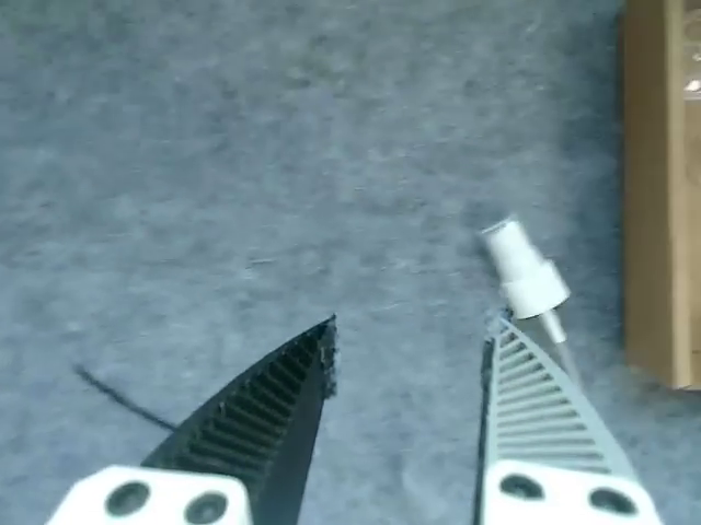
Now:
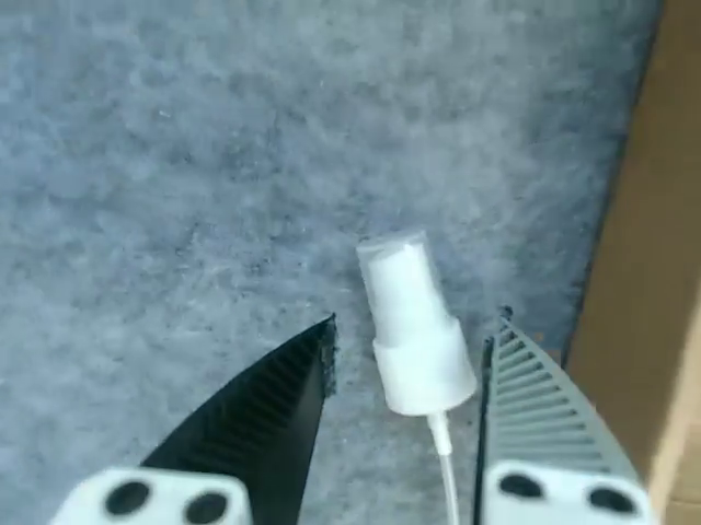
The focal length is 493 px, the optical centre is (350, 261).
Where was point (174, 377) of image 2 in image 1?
[388, 334]
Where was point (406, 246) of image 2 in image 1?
[507, 223]
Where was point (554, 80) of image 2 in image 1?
[570, 114]
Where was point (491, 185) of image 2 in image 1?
[548, 180]
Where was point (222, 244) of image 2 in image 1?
[401, 250]
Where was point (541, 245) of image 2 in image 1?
[589, 207]
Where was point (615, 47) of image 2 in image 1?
[600, 87]
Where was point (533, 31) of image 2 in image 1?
[550, 91]
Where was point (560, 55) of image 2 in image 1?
[569, 99]
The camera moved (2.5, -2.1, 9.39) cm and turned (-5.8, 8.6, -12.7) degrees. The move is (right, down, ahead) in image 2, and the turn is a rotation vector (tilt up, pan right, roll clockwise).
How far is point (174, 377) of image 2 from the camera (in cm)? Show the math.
Same point in image 1: (388, 334)
Lens distortion: small
Corrected for the turn = (388, 334) rotated by (5.8, -8.6, 12.7) degrees = (303, 282)
Disparity in x = 303 - 174 = 129 px
Pixels from centre = 303 - 350 = -47 px
Depth = (focal length * move right - pixels from centre * move ahead) / disparity = (493 * 2.5 - (-47) * 9.39) / 129 = (1232.5 - (-441.33)) / 129 = 1673.83 / 129 = 13.0 cm
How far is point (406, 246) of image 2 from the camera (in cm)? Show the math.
Same point in image 1: (507, 223)
Lens distortion: small
Corrected for the turn = (507, 223) rotated by (5.8, -8.6, 12.7) degrees = (440, 202)
Disparity in y = 202 - 246 = -44 px
Pixels from centre = 202 - 261 = -59 px
Depth = (focal length * move down - pixels from centre * move ahead) / disparity = (493 * (-2.1) - (-59) * 9.39) / (-44) = (-1035.3 - (-554.01)) / (-44) = -481.29 / (-44) = 10.9 cm
